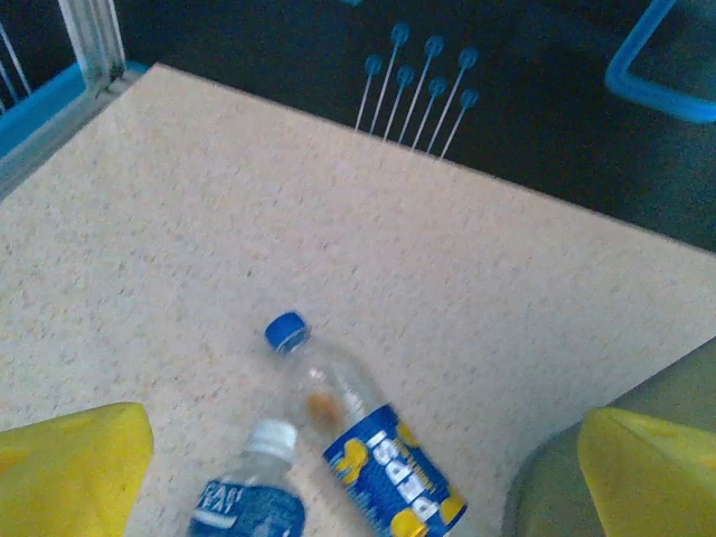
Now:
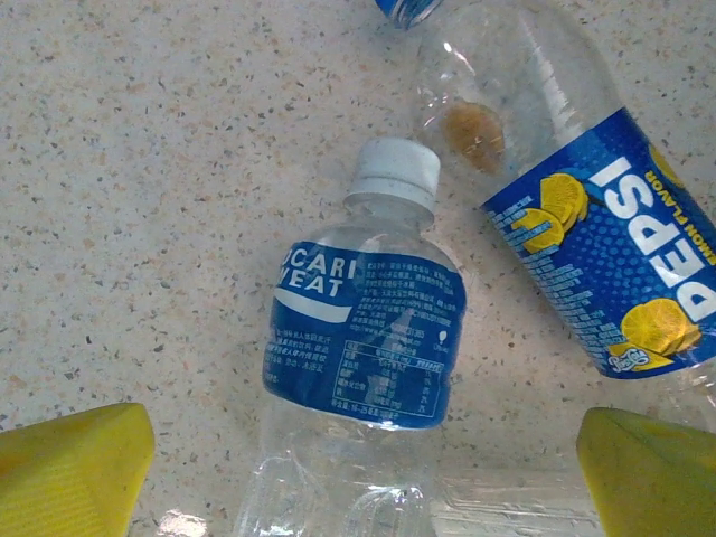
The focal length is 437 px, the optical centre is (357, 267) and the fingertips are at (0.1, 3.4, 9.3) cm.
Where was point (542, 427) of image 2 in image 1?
out of view
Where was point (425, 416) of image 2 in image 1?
out of view
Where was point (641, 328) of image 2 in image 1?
[400, 528]
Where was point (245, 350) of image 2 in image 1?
out of view
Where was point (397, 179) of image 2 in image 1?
[270, 443]
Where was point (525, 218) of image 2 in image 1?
[340, 464]
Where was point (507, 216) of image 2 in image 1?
[333, 462]
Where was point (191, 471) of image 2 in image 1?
out of view
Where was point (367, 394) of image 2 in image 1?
out of view
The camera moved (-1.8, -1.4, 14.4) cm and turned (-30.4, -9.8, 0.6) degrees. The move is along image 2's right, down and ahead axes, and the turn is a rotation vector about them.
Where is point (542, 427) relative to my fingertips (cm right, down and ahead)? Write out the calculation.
In image 1: out of view, so can't triangulate
Depth by eye: about 18.1 cm
Right of the camera = (x - centre x) * depth / focal length = (542 - 357) * 18.1 / 437 = 7.7 cm
Down from the camera = (y - centre y) * depth / focal length = (427 - 267) * 18.1 / 437 = 6.6 cm
Offset = (right, down, depth) - fingertips = (7.7, 6.6, 18.1) - (0.1, 3.4, 9.3) = (7.6, 3.2, 8.8) cm
Between the fingers? no
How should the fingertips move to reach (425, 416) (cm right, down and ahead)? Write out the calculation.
In image 1: out of view, so can't triangulate
Depth by eye: about 12.0 cm
Right of the camera = (x - centre x) * depth / focal length = (425 - 357) * 12.0 / 437 = 1.9 cm
Down from the camera = (y - centre y) * depth / focal length = (416 - 267) * 12.0 / 437 = 4.1 cm
Offset = (right, down, depth) - fingertips = (1.9, 4.1, 12.0) - (0.1, 3.4, 9.3) = (1.8, 0.7, 2.7) cm
Between the fingers? no
